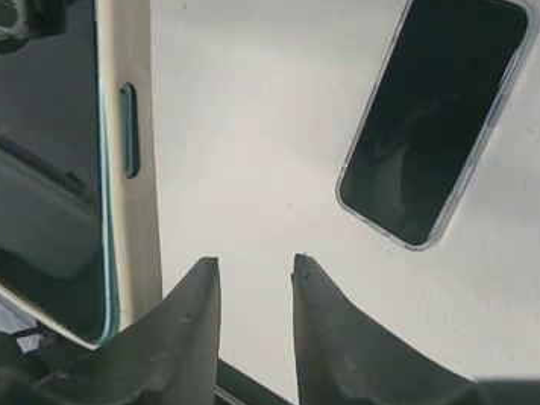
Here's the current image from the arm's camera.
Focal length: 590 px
Could you estimate how far the point at (x=234, y=69) is from the camera?
(1) 24.2 centimeters
(2) 44.7 centimeters
(3) 82.8 centimeters
=> (2)
Which object, the point at (x=0, y=46) or the point at (x=475, y=305), has more distance to the camera?
(1) the point at (x=0, y=46)
(2) the point at (x=475, y=305)
=> (2)
how far away is the point at (x=530, y=364) from the camera in this shot
(1) 32.1 centimeters
(2) 7.0 centimeters
(3) 68.9 centimeters
(4) 15.0 centimeters
=> (1)
Which one is closer to the lens, the point at (x=196, y=158) or the point at (x=93, y=0), in this image?
(1) the point at (x=93, y=0)
(2) the point at (x=196, y=158)
=> (1)
What depth does the camera see the point at (x=372, y=52) at?
(1) 37.1 centimeters
(2) 18.7 centimeters
=> (1)
Give an estimate of the distance between the point at (x=0, y=46) and the point at (x=234, y=69).
(1) 31.3 centimeters
(2) 19.5 centimeters
(3) 50.1 centimeters
(4) 12.2 centimeters
=> (1)
How far would I have to move to get from the point at (x=372, y=52) to the point at (x=530, y=364) in a straight line?
(1) 20.4 centimeters
(2) 44.4 centimeters
(3) 13.8 centimeters
(4) 30.1 centimeters
=> (1)
